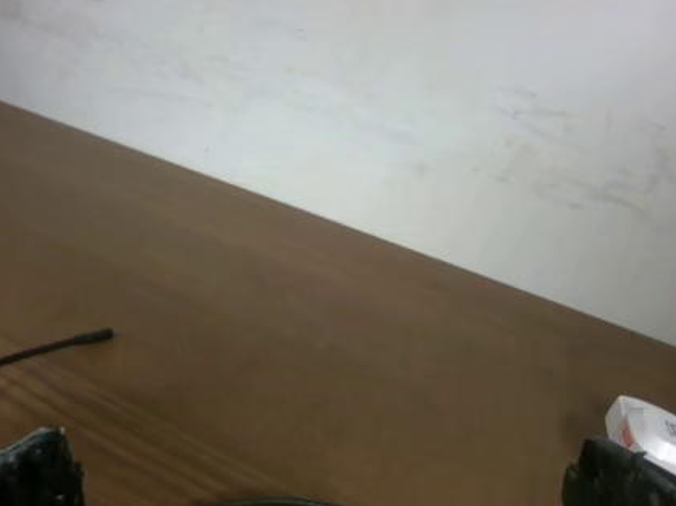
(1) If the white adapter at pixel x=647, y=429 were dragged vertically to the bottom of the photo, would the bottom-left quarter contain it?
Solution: No
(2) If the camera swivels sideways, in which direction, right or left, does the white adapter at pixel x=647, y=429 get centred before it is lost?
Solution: Right
